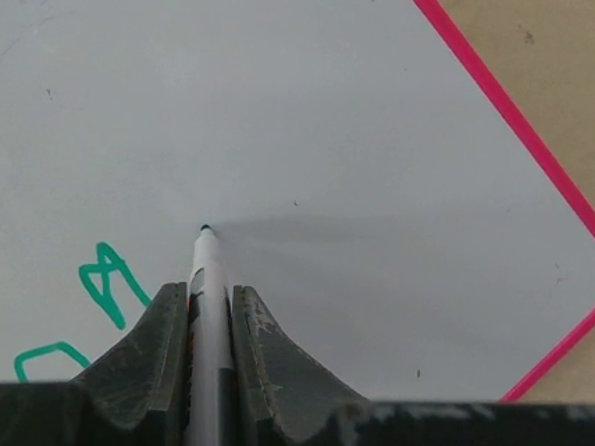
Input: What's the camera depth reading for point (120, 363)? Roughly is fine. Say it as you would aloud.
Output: nine centimetres
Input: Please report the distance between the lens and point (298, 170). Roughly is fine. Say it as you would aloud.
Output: nineteen centimetres
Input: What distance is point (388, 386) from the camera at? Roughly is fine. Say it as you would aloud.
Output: twenty-three centimetres
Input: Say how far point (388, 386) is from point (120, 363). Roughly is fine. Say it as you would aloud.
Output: sixteen centimetres
